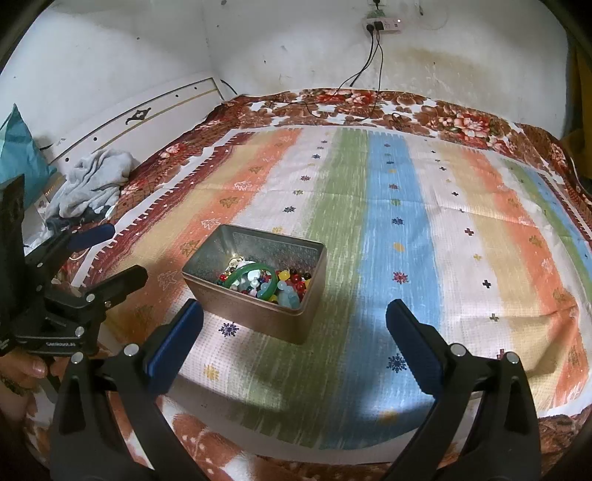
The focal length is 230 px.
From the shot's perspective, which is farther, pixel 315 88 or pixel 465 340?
pixel 315 88

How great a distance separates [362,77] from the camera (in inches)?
35.04

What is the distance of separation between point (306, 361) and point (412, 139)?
2.372ft

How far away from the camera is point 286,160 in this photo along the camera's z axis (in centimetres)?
56.6

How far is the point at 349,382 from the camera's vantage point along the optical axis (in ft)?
0.623

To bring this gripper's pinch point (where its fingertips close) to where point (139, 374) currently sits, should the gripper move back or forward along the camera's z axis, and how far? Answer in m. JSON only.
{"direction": "back", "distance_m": 0.077}

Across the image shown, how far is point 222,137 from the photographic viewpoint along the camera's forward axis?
793 mm

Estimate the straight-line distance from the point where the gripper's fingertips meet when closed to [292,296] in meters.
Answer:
0.140

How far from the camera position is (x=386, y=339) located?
0.219m

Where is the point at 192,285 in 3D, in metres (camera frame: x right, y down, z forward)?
(-0.114, 0.051, 0.231)

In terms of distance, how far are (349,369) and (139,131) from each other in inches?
43.22

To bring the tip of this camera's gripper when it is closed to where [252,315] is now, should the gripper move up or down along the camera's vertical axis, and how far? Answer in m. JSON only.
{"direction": "down", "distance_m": 0.042}

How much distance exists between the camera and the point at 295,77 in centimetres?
100.8

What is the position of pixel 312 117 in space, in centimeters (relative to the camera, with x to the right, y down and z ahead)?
(6.7, -49.8, 83.1)

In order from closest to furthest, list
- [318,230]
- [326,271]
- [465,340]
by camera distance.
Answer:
[465,340] < [326,271] < [318,230]

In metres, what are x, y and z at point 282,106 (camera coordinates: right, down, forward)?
(-0.064, -0.627, 0.942)

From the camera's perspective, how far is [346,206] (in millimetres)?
406

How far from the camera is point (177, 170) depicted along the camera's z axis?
24.66 inches

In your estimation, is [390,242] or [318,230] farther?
[318,230]

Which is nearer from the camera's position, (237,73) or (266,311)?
(266,311)

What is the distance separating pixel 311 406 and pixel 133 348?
0.185 m

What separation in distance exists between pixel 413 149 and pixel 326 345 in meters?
0.603

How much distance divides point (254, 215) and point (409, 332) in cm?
36.0

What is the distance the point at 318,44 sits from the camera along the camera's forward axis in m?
0.834

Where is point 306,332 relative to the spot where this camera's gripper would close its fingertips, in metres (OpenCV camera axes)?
(0.010, 0.065, 0.103)

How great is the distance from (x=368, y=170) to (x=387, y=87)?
2.509 feet

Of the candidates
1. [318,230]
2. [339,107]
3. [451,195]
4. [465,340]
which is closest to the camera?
[465,340]
